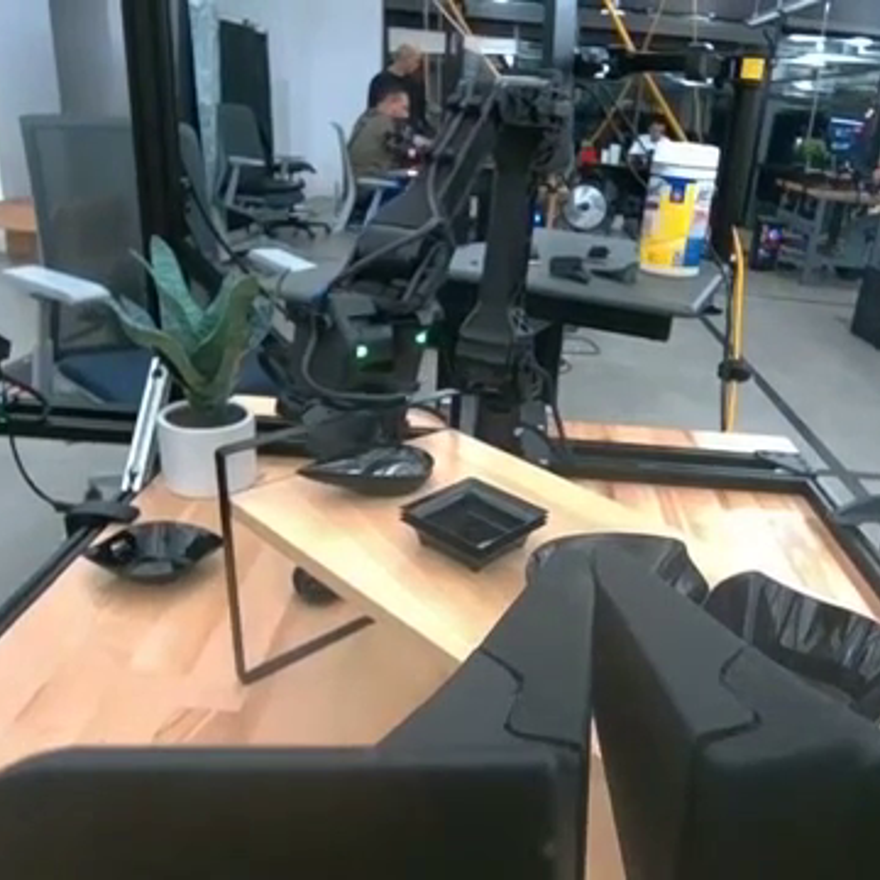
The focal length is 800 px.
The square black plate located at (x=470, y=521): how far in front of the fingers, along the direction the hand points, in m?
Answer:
0.316 metres
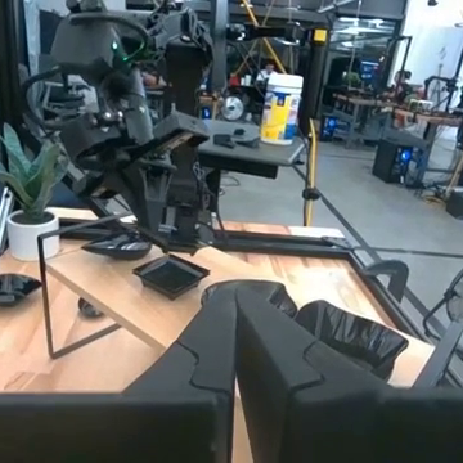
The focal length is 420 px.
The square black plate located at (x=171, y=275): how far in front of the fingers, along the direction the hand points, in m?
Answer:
0.314 metres
